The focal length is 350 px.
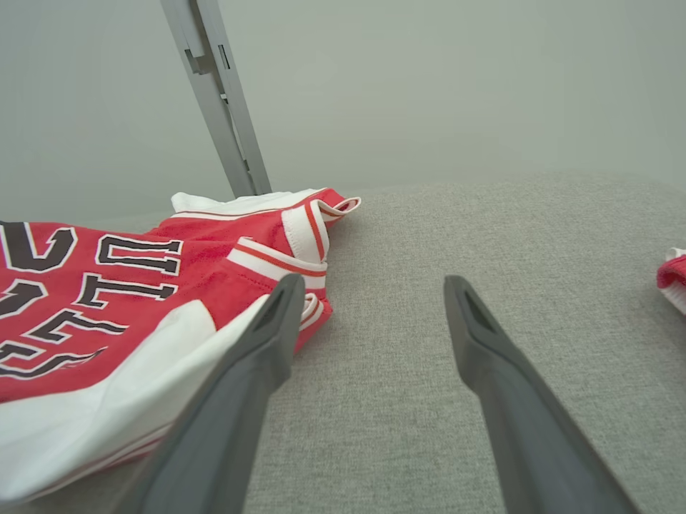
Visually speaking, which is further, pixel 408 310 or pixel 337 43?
pixel 337 43

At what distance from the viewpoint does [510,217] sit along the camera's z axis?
0.959 feet

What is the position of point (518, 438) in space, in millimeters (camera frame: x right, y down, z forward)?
(32, 33, 62)

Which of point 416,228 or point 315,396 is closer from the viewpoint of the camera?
point 315,396

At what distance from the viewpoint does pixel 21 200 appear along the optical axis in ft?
2.33

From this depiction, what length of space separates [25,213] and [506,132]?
953mm

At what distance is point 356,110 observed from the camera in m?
0.60

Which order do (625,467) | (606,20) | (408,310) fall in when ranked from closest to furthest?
1. (625,467)
2. (408,310)
3. (606,20)

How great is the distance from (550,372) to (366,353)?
96 mm

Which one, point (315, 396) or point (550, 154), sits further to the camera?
point (550, 154)

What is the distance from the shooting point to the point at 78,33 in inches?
20.88

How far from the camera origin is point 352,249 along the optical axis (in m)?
0.28

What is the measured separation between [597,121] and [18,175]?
1081 millimetres

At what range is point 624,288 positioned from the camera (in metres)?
0.21

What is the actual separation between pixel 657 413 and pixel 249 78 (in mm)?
633

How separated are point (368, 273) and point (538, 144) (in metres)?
0.55

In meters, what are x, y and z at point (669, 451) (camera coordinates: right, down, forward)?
(0.140, 0.084, 0.138)

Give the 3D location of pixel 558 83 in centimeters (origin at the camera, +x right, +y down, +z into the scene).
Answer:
(36.3, -29.4, 56.5)

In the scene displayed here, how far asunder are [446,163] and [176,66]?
0.48 meters

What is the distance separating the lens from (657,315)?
0.628ft

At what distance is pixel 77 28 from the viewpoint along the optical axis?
1.729 ft

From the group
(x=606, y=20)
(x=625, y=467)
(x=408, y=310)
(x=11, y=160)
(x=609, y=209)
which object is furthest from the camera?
(x=11, y=160)

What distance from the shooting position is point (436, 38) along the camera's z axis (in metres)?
0.53
